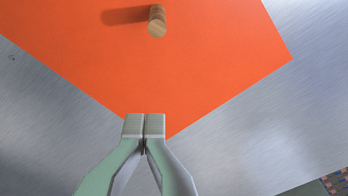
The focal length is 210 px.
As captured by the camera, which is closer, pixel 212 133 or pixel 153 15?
pixel 153 15

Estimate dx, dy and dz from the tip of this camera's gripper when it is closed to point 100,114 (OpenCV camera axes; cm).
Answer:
(-14.5, 2.2, 33.6)

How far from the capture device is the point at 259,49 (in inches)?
14.83

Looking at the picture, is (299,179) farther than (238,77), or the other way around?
(299,179)

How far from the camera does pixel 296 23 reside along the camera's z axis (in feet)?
1.161

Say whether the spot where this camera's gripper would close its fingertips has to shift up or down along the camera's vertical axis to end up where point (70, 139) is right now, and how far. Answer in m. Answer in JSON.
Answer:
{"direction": "down", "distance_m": 0.084}

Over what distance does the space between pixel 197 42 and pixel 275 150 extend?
39.4 centimetres

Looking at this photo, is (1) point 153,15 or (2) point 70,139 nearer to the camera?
(1) point 153,15

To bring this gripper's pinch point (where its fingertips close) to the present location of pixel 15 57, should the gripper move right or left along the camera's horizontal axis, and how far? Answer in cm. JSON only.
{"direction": "left", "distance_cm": 26.1}

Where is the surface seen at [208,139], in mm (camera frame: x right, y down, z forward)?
(86, 103, 517)

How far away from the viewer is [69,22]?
330 millimetres

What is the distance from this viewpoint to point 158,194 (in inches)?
26.08

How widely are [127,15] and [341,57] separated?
1.345ft

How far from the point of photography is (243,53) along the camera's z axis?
37.9cm

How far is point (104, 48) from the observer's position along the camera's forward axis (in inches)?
14.13

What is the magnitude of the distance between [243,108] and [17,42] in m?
0.450

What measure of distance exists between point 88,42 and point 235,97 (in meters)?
0.308

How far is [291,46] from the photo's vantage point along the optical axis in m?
0.378

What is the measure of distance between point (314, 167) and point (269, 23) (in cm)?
50.7

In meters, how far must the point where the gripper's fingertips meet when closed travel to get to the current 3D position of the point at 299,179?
0.722

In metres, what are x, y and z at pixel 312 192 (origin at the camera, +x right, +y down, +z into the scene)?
(0.798, 0.545, 1.180)

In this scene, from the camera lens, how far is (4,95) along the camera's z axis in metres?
0.407

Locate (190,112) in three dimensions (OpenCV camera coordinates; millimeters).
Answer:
(37, 32, 458)

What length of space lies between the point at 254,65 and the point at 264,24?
78mm

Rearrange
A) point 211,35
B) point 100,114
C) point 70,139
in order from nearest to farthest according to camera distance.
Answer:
point 211,35
point 100,114
point 70,139

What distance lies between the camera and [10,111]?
0.431 m

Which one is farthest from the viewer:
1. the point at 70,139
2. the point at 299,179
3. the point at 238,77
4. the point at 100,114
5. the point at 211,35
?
the point at 299,179
